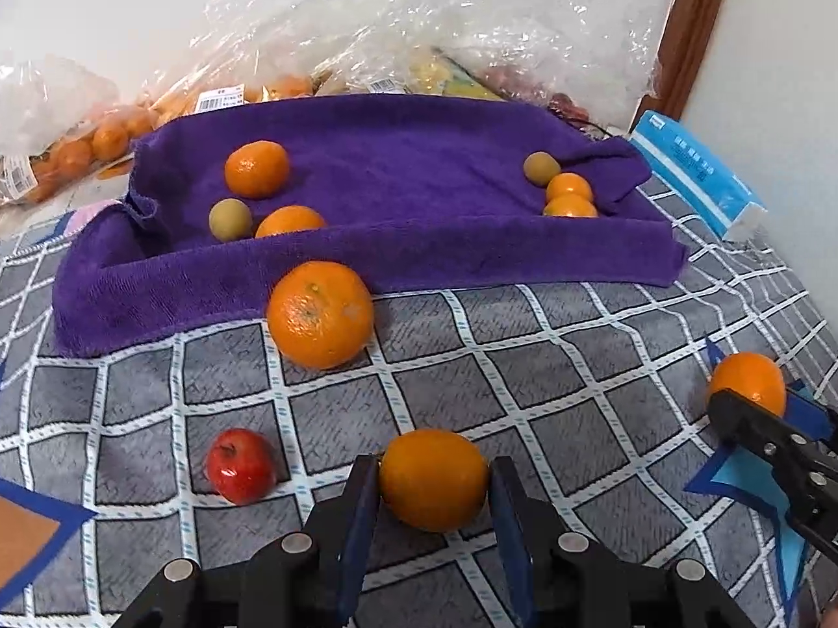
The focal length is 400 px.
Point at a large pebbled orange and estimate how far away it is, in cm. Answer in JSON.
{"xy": [319, 311], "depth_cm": 13.6}
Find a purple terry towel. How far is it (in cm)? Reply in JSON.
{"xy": [413, 253], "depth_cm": 17.1}
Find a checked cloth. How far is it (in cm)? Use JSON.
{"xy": [570, 369], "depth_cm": 17.3}
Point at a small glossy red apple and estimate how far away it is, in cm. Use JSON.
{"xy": [241, 465], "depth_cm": 10.9}
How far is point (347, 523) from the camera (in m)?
0.085
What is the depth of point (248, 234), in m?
0.184
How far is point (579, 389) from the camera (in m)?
0.167
